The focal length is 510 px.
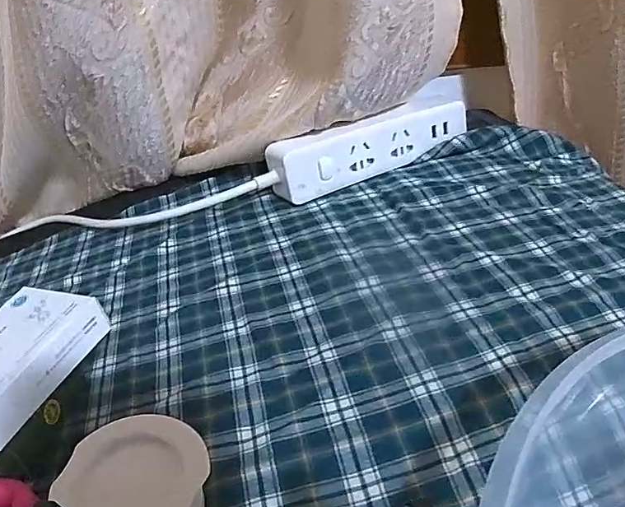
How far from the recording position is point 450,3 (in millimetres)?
357

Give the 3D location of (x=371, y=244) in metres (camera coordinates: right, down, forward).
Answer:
(0.037, -0.006, 0.315)

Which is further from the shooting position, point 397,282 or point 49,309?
point 397,282

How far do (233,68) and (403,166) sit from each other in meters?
0.172

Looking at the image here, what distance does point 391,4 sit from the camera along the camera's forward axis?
321mm

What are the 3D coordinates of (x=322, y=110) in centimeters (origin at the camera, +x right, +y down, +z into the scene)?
(0.9, -10.4, 35.9)

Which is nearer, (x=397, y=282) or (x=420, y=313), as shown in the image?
(x=420, y=313)

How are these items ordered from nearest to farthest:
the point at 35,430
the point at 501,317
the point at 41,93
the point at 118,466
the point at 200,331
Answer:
1. the point at 118,466
2. the point at 35,430
3. the point at 501,317
4. the point at 200,331
5. the point at 41,93

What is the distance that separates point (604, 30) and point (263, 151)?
1.190 feet

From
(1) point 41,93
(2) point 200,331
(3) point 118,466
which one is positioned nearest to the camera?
(3) point 118,466

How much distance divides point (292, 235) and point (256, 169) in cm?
12.4

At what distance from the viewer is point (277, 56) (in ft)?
1.414

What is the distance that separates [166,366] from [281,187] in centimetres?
18.2

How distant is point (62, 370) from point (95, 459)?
0.048 meters

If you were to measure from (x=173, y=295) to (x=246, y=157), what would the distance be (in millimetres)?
157

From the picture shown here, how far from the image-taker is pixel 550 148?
410 millimetres

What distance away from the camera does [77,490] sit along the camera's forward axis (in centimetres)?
16.1

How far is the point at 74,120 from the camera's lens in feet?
1.226

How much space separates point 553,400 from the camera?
154 mm

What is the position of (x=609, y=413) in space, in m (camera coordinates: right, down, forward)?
(0.126, 0.057, 0.178)

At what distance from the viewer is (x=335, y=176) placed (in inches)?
15.27

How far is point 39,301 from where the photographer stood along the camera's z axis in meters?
0.227

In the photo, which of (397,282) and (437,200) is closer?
(397,282)
